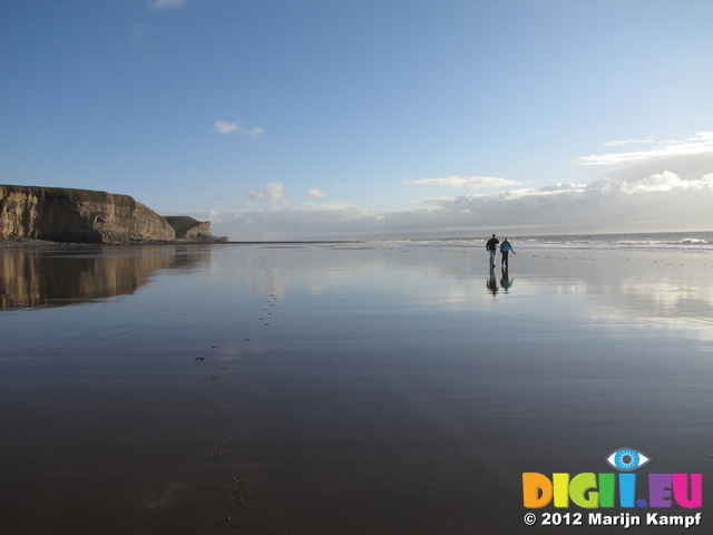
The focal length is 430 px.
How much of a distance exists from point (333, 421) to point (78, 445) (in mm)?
2131

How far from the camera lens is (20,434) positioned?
3777 mm

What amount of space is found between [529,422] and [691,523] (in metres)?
1.34

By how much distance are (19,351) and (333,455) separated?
611cm

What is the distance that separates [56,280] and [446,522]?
65.5 ft

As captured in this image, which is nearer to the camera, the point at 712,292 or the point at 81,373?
the point at 81,373

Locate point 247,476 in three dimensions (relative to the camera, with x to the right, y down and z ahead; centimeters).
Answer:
(-77, 149, 305)

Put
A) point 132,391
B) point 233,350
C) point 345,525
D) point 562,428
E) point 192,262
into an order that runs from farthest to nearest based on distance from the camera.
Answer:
point 192,262 → point 233,350 → point 132,391 → point 562,428 → point 345,525

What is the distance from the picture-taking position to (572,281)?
51.9 feet

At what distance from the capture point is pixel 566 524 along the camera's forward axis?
2.79 m

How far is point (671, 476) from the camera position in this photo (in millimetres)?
3180

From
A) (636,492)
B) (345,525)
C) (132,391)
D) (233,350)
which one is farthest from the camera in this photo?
(233,350)

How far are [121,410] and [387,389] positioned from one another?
2.75 metres

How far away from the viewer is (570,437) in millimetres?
3666

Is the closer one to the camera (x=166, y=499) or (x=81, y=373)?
(x=166, y=499)

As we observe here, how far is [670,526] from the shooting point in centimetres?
272

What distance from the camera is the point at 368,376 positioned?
5332mm

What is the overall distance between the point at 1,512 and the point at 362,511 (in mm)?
2282

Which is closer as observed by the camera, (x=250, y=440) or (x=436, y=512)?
(x=436, y=512)

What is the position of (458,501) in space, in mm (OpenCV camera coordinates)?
(673, 1541, 2830)

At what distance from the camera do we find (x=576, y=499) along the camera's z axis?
9.89ft

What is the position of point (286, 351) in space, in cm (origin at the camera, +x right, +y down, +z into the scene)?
(-106, 128, 653)

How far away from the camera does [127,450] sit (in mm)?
3438
